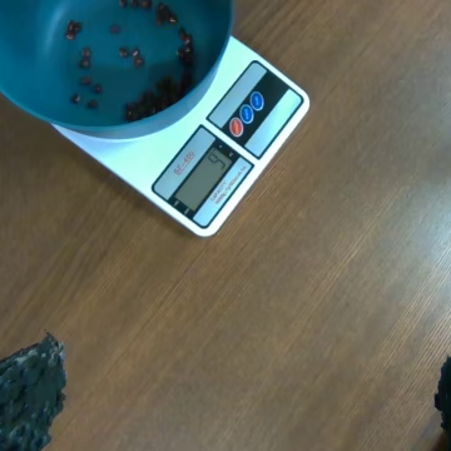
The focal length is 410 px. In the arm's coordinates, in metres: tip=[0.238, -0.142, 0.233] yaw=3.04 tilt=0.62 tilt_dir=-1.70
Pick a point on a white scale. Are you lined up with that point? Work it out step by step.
White scale: pixel (196, 164)
Spot straight below the gripper: (251, 316)
Gap right in the image ≈ -0.046 m
Gap up in the image ≈ 0.120 m
Image right, in the arm's axes = (cos(yaw), sin(yaw)) = (cos(3.04), sin(3.04)) = (-0.995, 0.101)
Image up, in the arm's axes = (-sin(yaw), cos(yaw)) = (-0.101, -0.995)
Move = gap right * image right + gap up * image up = -0.046 * (-0.995, 0.101) + 0.120 * (-0.101, -0.995) = (0.034, -0.124) m
Goal = tip + move = (0.238, -0.142) + (0.034, -0.124) = (0.272, -0.266) m
Length of the move = sqrt(0.034^2 + (-0.124)^2) = 0.129 m
Lined up (within 0.02 m)? 0.129 >= 0.02, so no
